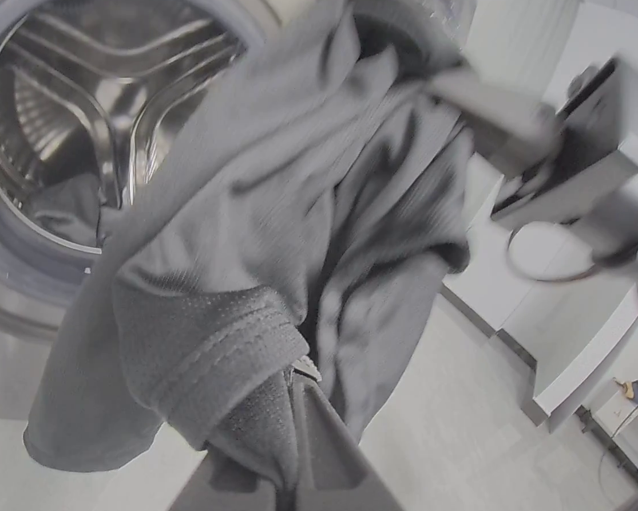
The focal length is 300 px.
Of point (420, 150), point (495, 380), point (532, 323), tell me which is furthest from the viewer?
point (532, 323)

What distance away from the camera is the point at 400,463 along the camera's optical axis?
71.4 cm

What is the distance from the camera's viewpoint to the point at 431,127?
114 mm

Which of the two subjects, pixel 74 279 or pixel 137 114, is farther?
pixel 137 114

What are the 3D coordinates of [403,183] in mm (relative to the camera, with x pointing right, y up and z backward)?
(34, 28, -114)

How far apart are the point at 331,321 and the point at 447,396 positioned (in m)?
1.309

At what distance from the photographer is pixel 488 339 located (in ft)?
7.096

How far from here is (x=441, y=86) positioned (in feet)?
0.372

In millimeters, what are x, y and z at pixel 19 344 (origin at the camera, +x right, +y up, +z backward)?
(-327, -112, -228)

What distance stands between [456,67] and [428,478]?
95.6 centimetres

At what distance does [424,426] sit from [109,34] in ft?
4.144

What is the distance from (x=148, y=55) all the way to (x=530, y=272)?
2536 mm

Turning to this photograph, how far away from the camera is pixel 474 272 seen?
7.470ft

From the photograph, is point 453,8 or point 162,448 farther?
point 162,448

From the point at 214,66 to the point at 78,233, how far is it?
359 millimetres

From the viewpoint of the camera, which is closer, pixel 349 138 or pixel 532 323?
pixel 349 138

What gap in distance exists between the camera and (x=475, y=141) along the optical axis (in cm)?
12.9

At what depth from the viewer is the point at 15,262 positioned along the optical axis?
0.623 feet

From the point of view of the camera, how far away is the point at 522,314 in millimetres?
2147

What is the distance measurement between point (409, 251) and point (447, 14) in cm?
32.4

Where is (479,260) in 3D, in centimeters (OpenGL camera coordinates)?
(127.3, -5.8, -225.0)

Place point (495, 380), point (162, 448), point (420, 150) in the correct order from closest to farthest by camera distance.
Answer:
point (420, 150) → point (162, 448) → point (495, 380)

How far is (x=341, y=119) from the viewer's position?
0.098 m
